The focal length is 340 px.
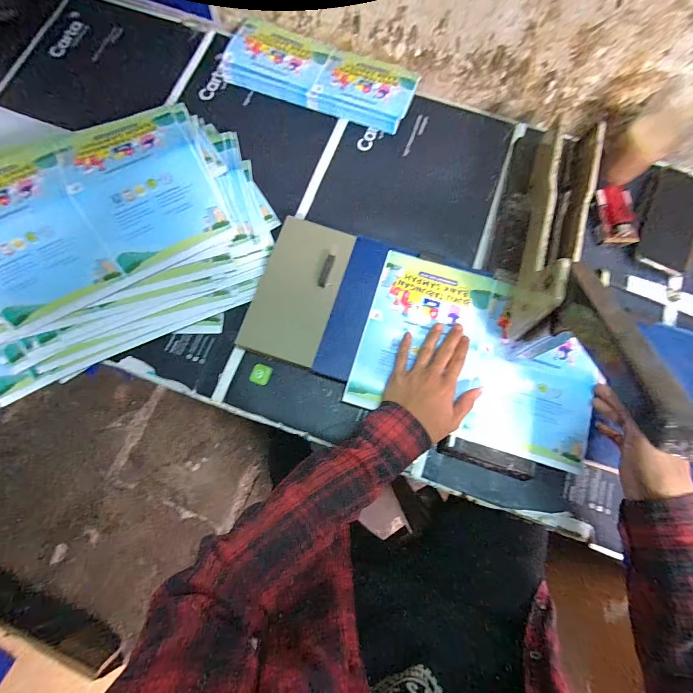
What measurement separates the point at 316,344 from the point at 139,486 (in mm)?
1110

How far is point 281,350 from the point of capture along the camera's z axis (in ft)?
1.492

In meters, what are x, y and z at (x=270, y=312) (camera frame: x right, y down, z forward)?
(-0.103, -0.047, 0.466)

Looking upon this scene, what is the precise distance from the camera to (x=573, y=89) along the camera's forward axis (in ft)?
1.733

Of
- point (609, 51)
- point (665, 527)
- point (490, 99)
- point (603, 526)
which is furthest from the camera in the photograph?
point (490, 99)

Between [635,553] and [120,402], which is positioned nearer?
[635,553]

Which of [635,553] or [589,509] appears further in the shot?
[589,509]

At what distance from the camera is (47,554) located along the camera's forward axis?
3.726 ft

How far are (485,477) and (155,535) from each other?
1.214 m

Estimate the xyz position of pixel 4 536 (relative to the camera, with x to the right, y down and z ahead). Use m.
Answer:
(-1.136, 0.631, 1.134)

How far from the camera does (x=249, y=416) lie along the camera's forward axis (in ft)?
1.498

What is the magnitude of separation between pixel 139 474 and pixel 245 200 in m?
1.120

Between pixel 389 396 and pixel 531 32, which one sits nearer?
pixel 389 396

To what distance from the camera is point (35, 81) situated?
24.46 inches

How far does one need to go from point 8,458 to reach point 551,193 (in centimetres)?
181.5

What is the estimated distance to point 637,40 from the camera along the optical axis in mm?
453

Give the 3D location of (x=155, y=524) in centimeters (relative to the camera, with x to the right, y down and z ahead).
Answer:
(-66.2, 61.8, 118.5)

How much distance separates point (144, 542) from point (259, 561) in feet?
3.891

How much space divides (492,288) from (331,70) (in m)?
0.456

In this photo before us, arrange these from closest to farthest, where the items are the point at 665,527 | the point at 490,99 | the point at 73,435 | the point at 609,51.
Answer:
1. the point at 665,527
2. the point at 609,51
3. the point at 490,99
4. the point at 73,435

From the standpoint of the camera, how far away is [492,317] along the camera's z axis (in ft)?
1.535

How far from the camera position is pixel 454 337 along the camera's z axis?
0.448 m

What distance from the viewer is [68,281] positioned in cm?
43.9
